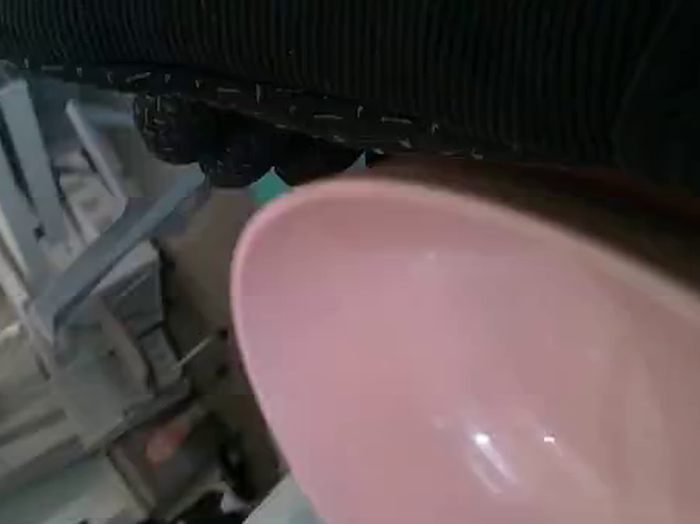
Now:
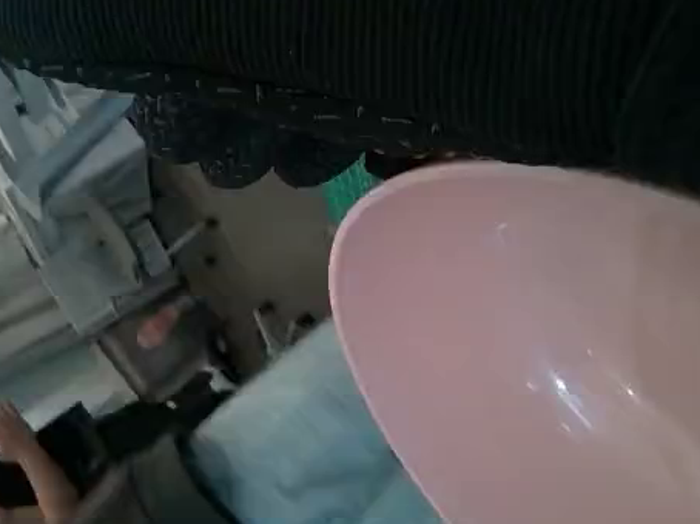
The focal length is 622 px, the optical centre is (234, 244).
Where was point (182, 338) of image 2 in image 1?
[193, 450]
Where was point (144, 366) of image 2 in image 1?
[153, 480]
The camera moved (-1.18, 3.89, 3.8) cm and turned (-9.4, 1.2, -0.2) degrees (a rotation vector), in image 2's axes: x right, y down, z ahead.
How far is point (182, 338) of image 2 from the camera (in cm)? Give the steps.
Same point in image 1: (193, 450)
Lens distortion: small
With the camera's turn undone = (193, 450) rotated by (9.4, -1.2, 0.2) degrees = (181, 342)
Parallax in y = 342 - 338 = 4 px, too small to triangulate
Depth by eye ~ 387.6 cm
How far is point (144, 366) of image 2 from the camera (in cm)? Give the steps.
Same point in image 1: (153, 480)
Lens distortion: small
With the camera's turn undone = (153, 480) rotated by (9.4, -1.2, 0.2) degrees = (143, 369)
Parallax in y = 369 - 366 = 3 px, too small to triangulate
Depth by eye ~ 386.8 cm
